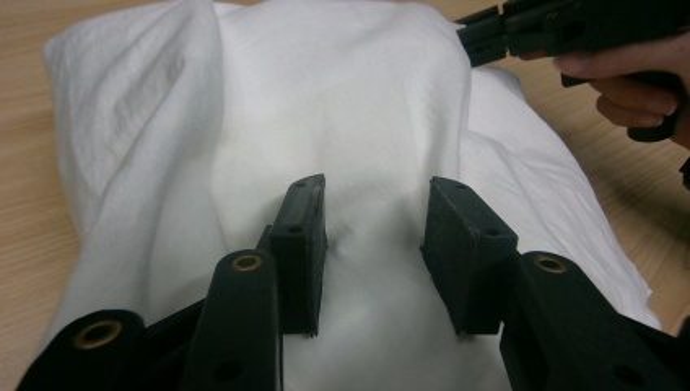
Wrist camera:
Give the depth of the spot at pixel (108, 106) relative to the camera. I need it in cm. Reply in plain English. The depth of the spot at pixel (108, 106) is 11.5 cm.
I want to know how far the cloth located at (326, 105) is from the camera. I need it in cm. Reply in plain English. Judging by eye, the cloth located at (326, 105) is 13.4 cm from the camera.
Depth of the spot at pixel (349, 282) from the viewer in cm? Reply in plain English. From where the picture was taken, the spot at pixel (349, 282) is about 10.0 cm away.
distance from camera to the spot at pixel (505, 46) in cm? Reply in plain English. Relative to the camera, the spot at pixel (505, 46) sits at a depth of 20.1 cm.
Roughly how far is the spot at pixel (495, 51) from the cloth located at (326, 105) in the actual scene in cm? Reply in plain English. The direct distance between the spot at pixel (495, 51) and the cloth located at (326, 105) works out to 12.8 cm.
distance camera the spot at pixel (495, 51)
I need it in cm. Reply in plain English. In camera coordinates, the spot at pixel (495, 51) has a depth of 20.4 cm.
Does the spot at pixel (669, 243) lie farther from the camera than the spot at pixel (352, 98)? yes
